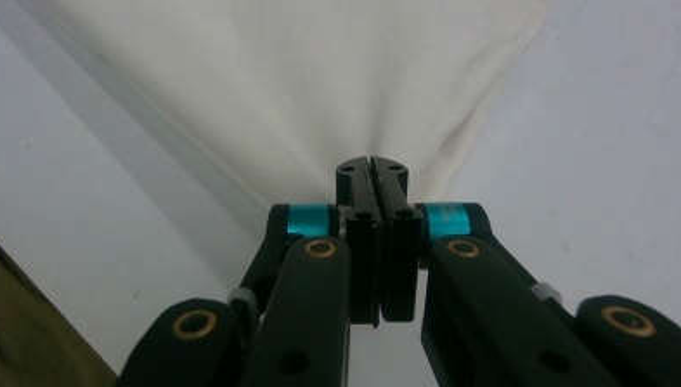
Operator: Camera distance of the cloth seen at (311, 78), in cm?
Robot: 16.8 cm
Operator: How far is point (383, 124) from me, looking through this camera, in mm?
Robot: 166 mm
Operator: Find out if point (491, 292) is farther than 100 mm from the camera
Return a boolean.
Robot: False
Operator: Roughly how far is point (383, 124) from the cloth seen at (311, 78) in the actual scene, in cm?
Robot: 3.8 cm
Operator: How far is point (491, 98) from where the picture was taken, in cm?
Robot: 17.9 cm
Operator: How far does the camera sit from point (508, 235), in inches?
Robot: 6.0 in
